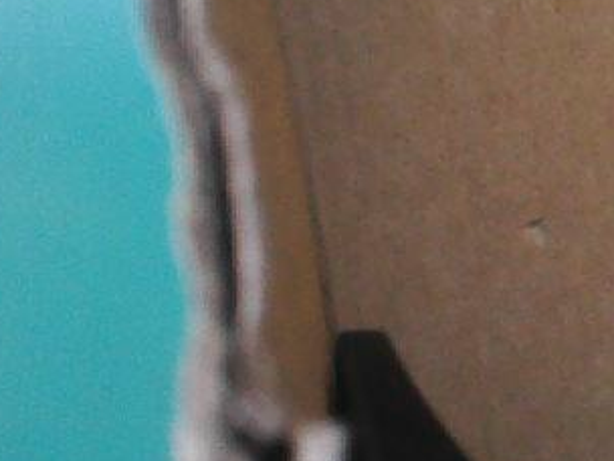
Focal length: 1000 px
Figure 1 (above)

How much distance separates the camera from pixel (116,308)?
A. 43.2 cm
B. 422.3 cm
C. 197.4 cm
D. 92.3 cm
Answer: A.
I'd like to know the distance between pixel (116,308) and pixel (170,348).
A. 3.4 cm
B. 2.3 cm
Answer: A.
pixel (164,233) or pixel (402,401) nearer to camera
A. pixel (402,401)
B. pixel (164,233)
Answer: A.
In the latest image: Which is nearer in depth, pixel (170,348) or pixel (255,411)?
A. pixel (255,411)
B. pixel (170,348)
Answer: A.
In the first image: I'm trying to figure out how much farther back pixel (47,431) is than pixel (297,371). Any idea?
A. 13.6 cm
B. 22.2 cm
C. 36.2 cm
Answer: C.
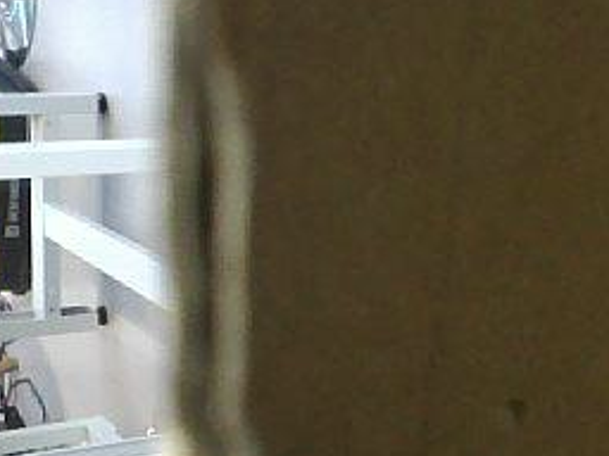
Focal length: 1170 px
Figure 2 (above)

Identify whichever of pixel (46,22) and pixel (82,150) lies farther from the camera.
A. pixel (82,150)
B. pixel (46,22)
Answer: B.
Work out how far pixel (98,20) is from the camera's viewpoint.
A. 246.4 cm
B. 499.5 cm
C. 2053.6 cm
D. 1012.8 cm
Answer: A.
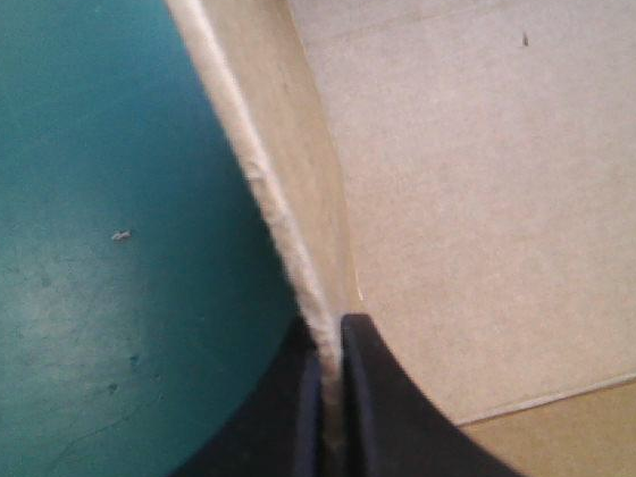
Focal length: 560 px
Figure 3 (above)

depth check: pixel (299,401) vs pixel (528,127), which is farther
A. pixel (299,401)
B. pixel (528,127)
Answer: B.
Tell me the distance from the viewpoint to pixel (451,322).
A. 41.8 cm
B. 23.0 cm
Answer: B.
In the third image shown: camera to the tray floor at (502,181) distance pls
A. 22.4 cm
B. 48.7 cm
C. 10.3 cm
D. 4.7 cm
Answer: A.
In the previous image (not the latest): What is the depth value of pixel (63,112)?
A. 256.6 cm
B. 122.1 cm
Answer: A.
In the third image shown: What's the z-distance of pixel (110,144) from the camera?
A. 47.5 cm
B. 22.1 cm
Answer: B.
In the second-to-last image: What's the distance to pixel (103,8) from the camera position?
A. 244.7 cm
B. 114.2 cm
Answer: A.
